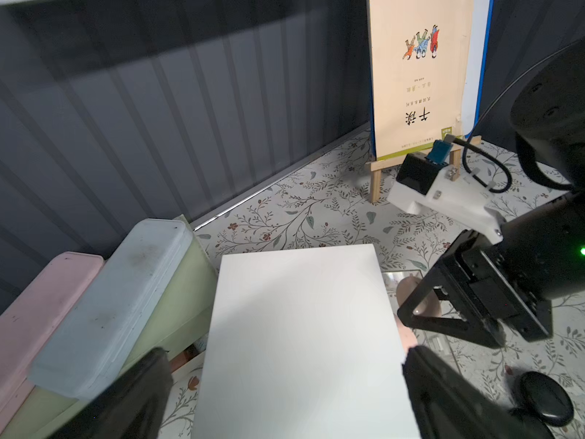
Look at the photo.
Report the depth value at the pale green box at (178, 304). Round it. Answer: 0.29 m.
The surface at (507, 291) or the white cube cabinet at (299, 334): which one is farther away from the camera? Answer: The white cube cabinet at (299, 334).
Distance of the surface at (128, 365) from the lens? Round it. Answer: 0.25 m.
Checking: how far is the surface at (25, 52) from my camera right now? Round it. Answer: 0.26 m.
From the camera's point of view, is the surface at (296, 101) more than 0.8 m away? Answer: No.
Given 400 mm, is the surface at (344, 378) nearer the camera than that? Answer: Yes.
